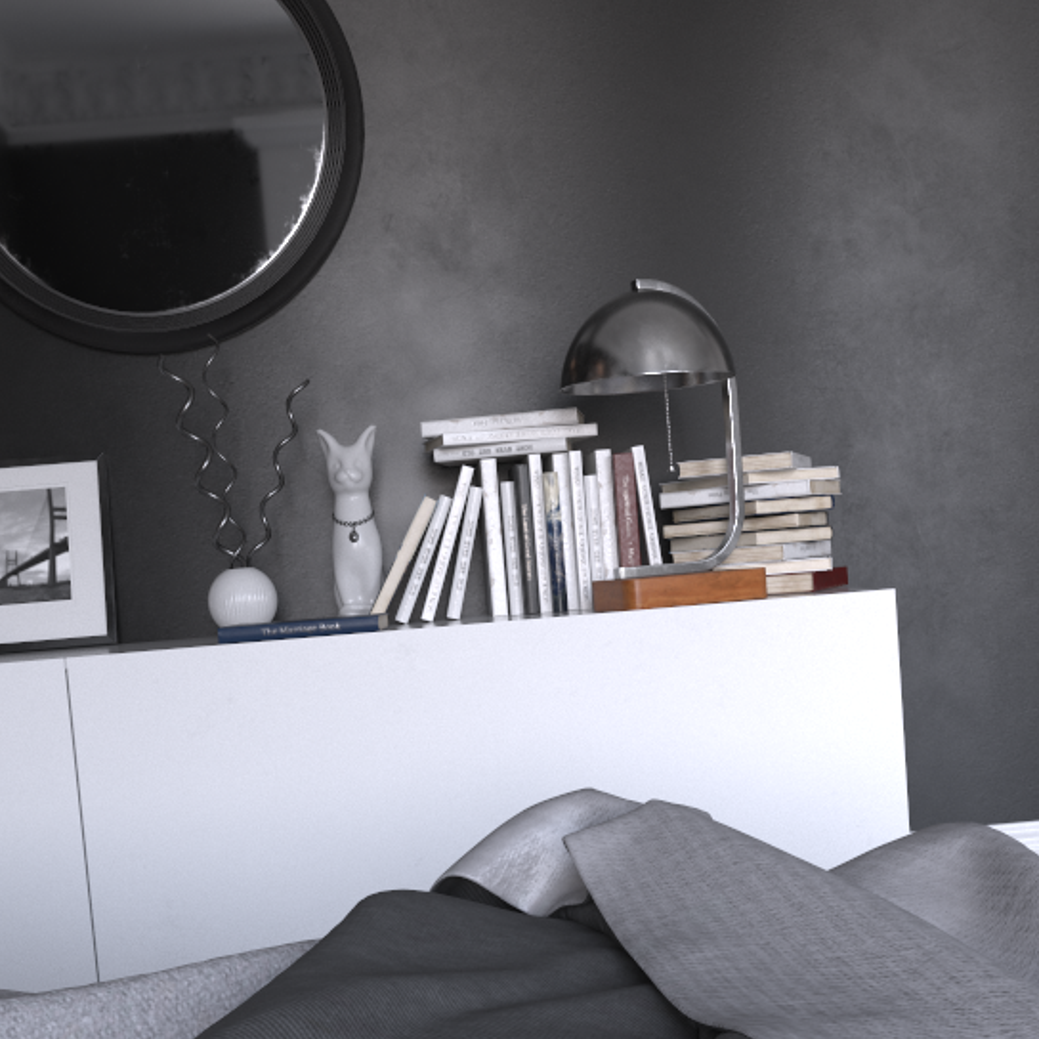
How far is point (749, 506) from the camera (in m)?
3.382
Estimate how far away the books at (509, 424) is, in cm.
339.8
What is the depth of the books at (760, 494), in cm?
339.9
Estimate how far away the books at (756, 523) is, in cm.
340.8
